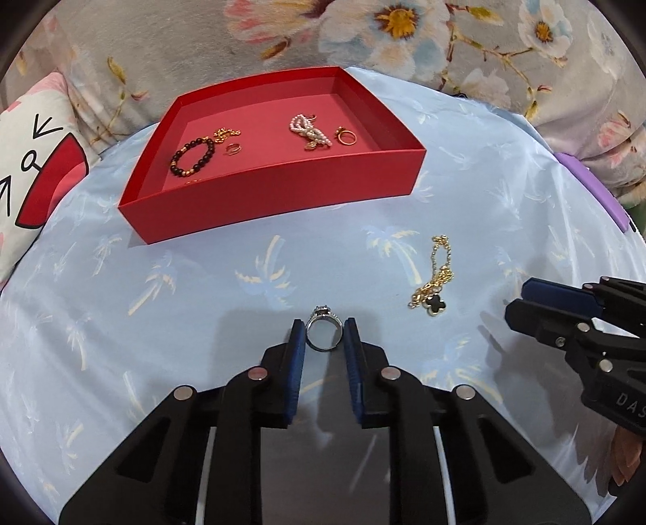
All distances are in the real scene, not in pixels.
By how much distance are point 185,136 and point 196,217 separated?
0.635 feet

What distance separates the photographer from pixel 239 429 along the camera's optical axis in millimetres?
52

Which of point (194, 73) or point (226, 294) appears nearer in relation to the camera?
point (226, 294)

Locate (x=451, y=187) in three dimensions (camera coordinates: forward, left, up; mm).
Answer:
(211, -125, 73)

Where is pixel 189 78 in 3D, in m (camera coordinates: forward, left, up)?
(0.290, 0.226, 0.312)

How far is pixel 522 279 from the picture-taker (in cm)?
14.5

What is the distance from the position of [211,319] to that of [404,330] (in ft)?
0.363

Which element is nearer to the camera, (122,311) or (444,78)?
(122,311)

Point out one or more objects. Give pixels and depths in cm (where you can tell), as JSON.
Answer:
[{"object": "silver ring", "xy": [322, 332]}, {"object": "palm-print cloth", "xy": [202, 307], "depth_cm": 13.8}, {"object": "gold ring", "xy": [346, 137]}, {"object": "dark bead bracelet", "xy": [193, 156]}]

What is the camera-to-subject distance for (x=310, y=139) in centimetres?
24.8

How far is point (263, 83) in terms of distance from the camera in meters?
0.281

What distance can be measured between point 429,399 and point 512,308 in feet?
0.258

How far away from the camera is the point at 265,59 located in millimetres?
293

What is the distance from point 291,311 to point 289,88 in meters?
0.326

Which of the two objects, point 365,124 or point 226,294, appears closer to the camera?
point 226,294

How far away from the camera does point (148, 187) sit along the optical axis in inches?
7.20

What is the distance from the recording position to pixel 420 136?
0.855 ft

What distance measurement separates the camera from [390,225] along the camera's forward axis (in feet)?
0.591
